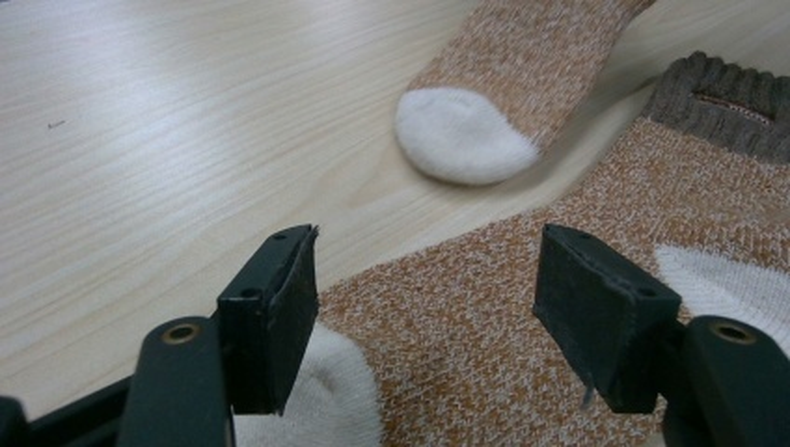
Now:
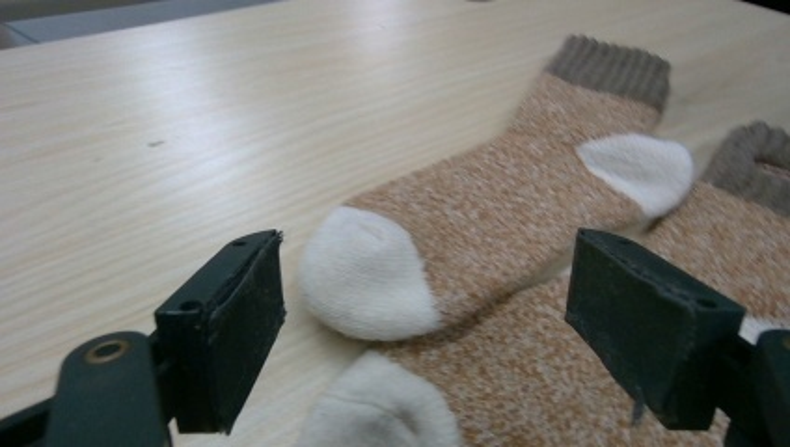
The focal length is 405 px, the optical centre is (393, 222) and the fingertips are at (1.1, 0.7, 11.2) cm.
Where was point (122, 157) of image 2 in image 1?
[16, 142]
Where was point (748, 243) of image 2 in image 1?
[683, 174]
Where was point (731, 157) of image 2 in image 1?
[670, 90]
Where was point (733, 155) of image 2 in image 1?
[672, 88]
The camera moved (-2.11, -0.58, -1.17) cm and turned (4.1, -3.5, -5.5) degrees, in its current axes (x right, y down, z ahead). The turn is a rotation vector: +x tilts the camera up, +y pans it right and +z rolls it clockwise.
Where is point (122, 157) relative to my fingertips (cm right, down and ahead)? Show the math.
Match in image 1: (16, 142)
Lens distortion: small
Corrected for the turn = (16, 142) rotated by (-4.1, 3.5, 5.5) degrees = (72, 143)
Disparity in x = 72 - 122 = -50 px
Pixels from centre = 72 - 393 = -321 px
Depth = (focal length * move right - pixels from centre * move ahead) / disparity = (405 * (-2.11) - (-321) * (-1.17)) / (-50) = (-854.55 - 375.57) / (-50) = -1230.12 / (-50) = 24.6 cm
Right of the camera: about -16.7 cm
Down from the camera: about -4.0 cm
Offset = (right, down, depth) - fingertips = (-16.7, -4.0, 24.6) - (1.1, 0.7, 11.2) = (-17.8, -4.7, 13.4) cm
Between the fingers? no
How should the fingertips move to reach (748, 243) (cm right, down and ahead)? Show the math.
Match in image 1: (683, 174)
Lens distortion: small
Corrected for the turn = (683, 174) rotated by (-4.1, 3.5, 5.5) degrees = (723, 232)
Disparity in x = 723 - 748 = -25 px
Pixels from centre = 723 - 393 = 330 px
Depth = (focal length * move right - pixels from centre * move ahead) / disparity = (405 * (-2.11) - 330 * (-1.17)) / (-25) = (-854.55 - (-386.1)) / (-25) = -468.45 / (-25) = 18.7 cm
Right of the camera: about 16.6 cm
Down from the camera: about 1.0 cm
Offset = (right, down, depth) - fingertips = (16.6, 1.0, 18.7) - (1.1, 0.7, 11.2) = (15.5, 0.3, 7.5) cm
Between the fingers? no
